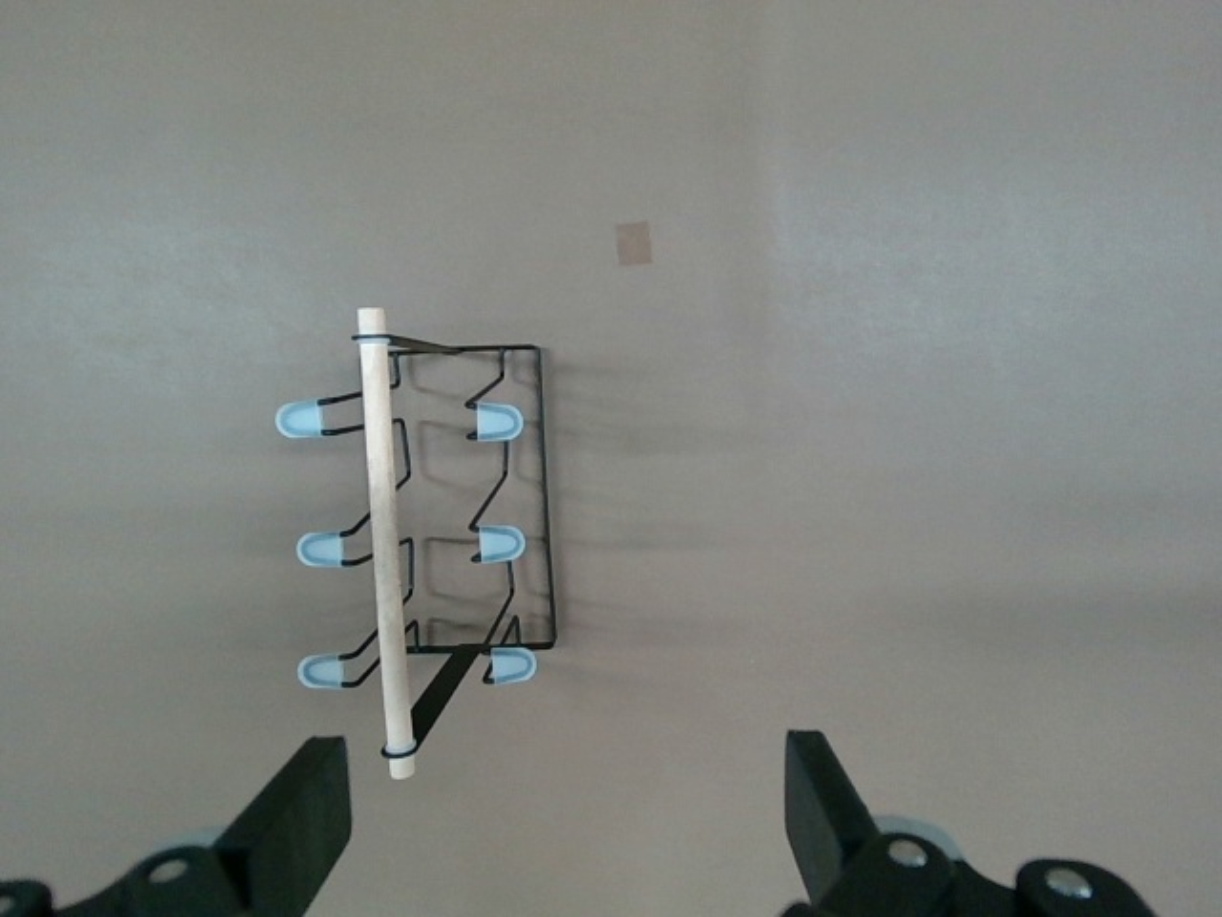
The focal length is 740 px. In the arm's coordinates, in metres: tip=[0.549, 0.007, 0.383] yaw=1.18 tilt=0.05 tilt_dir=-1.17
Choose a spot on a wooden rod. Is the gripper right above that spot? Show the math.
Wooden rod: at (390, 535)
Spot straight below the gripper: (623, 484)
Gap right in the image ≈ -0.113 m
Gap up in the image ≈ 0.002 m
Image right, in the arm's axes = (cos(yaw), sin(yaw)) = (cos(1.18), sin(1.18)) = (0.381, 0.925)
Image up, in the arm's axes = (-sin(yaw), cos(yaw)) = (-0.925, 0.381)
Move = gap right · image right + gap up · image up = -0.113 · (0.381, 0.925) + 0.002 · (-0.925, 0.381) = (-0.045, -0.104) m
Target = tip + move = (0.549, 0.007) + (-0.045, -0.104) = (0.504, -0.097) m
Distance to move = √((-0.045)² + (-0.104)²) = 0.113 m
Lined up (within 0.02 m)? 0.113 ≥ 0.02, so no
